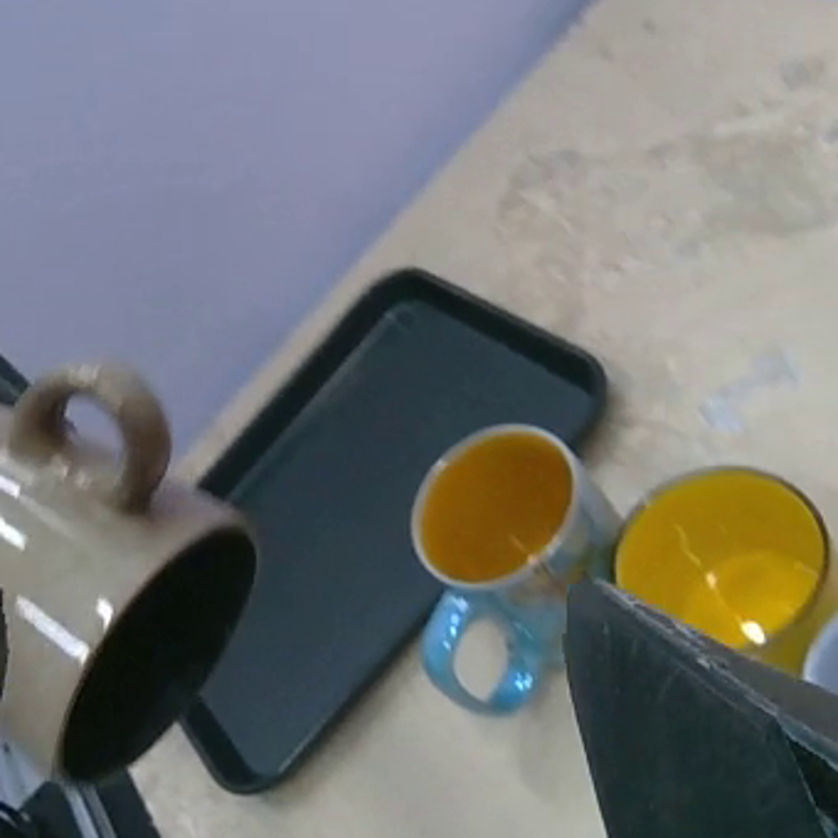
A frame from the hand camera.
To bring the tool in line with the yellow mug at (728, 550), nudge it right.
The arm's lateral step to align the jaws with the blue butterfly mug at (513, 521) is 11.5 cm to the right.
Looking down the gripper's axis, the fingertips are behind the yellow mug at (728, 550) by 18.6 cm.
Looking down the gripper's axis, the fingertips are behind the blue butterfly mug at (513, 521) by 22.1 cm.
